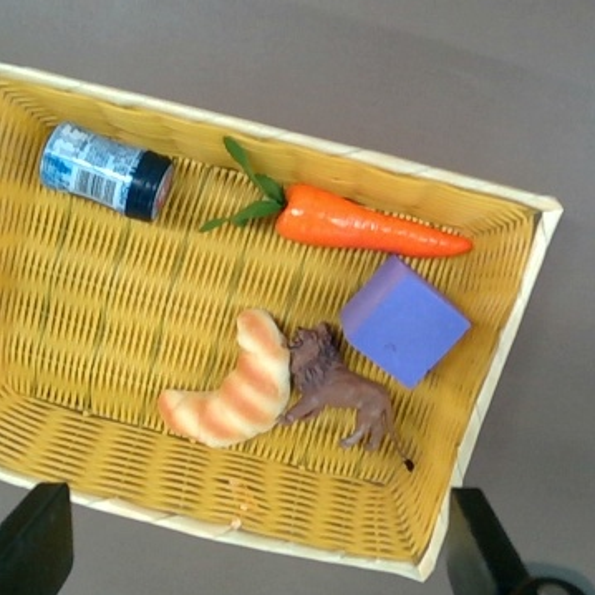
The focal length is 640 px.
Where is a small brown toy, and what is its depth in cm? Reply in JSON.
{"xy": [325, 382], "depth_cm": 47.0}
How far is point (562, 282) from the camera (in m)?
0.485
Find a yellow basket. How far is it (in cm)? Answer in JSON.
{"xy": [75, 307], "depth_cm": 49.1}
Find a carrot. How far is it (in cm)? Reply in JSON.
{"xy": [314, 216], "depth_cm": 44.0}
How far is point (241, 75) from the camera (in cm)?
45.9
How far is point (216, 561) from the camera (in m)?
0.535
